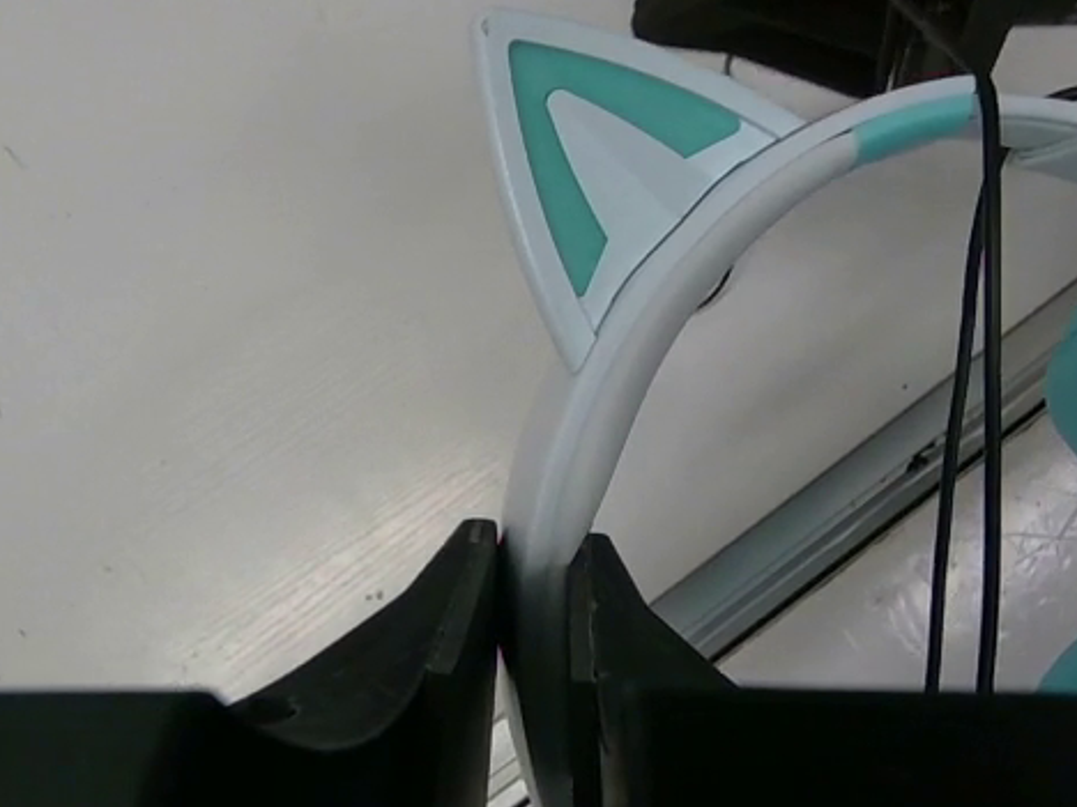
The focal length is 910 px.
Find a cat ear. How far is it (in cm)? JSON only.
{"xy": [615, 134], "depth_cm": 12.1}
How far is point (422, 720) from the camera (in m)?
0.07
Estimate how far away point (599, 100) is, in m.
0.12
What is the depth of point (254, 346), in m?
0.46
